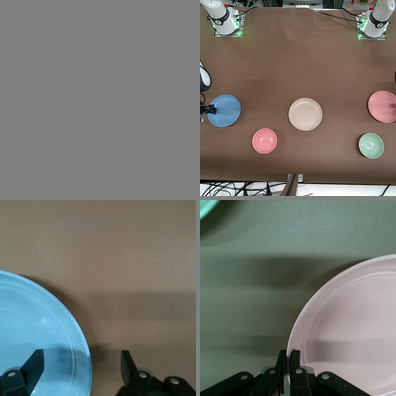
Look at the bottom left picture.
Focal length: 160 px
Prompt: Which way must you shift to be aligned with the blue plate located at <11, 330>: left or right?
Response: Left, I think.

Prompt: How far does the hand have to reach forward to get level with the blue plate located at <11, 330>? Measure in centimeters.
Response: Approximately 0.8 cm.

